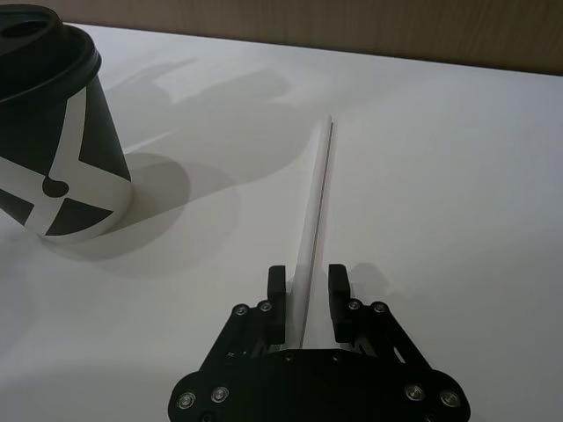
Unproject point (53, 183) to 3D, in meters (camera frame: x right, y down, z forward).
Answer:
(-0.108, -0.013, 0.161)

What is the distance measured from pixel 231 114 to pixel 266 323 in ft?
0.628

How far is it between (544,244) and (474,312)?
2.59 inches

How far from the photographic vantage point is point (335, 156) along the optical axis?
0.244 meters

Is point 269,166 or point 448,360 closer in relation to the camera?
point 448,360

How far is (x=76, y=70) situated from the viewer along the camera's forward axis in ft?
0.470

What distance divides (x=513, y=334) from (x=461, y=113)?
0.590ft

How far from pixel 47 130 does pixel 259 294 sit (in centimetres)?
12.1

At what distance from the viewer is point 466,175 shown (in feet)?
0.749

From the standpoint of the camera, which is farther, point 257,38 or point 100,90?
point 257,38

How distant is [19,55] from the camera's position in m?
0.133

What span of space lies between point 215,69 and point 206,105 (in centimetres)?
6.2

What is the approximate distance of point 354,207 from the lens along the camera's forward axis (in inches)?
8.37

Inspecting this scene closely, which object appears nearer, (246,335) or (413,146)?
(246,335)

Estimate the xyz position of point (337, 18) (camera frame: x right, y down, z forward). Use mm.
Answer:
(53, -188, 334)

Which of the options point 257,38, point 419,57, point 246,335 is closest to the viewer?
point 246,335

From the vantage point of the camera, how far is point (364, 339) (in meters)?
0.139

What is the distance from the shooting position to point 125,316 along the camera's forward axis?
0.171m

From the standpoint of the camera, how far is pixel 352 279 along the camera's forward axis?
18.0 cm

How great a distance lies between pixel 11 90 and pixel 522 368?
238mm

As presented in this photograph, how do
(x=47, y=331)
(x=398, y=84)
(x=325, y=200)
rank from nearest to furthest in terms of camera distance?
(x=47, y=331), (x=325, y=200), (x=398, y=84)

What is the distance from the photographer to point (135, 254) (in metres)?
0.195

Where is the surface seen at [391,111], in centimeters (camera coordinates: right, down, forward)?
(8.7, -8.1, 27.8)
